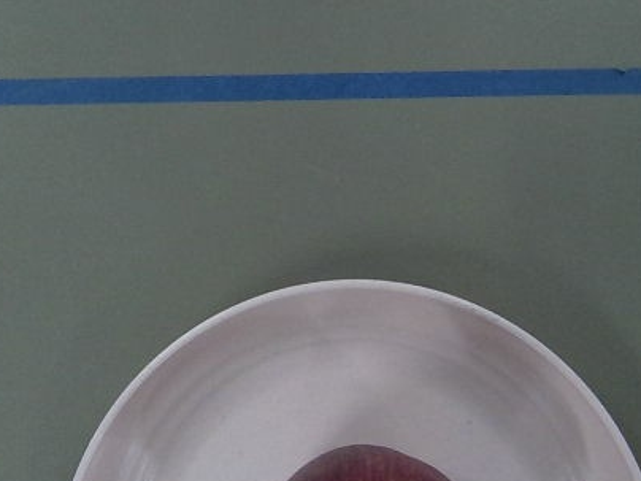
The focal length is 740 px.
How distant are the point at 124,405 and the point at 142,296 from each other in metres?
0.05

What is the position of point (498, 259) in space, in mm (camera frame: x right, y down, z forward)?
(66, 7, 274)

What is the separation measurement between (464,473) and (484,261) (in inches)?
3.06

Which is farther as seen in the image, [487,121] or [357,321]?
[487,121]

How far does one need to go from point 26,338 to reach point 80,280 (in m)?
0.03

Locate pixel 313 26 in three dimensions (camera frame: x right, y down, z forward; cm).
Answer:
(-0.3, -8.1, 28.4)

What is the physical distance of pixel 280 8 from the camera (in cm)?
28.4

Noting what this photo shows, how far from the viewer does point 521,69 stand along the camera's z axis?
281mm

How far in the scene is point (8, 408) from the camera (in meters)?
0.27

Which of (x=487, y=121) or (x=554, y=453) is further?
(x=487, y=121)

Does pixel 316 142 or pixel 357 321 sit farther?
pixel 316 142

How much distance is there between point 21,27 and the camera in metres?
0.28

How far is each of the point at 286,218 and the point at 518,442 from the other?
0.382ft

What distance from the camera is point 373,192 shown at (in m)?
0.28

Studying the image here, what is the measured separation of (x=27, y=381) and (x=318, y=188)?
0.430ft

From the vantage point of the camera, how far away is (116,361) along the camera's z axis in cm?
27.3

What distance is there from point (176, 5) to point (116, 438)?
162mm

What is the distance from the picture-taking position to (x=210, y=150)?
0.917 feet

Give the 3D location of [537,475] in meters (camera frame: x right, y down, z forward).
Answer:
(0.077, 0.083, 0.258)

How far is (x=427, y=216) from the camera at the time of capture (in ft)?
0.91

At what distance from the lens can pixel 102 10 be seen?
0.934 feet
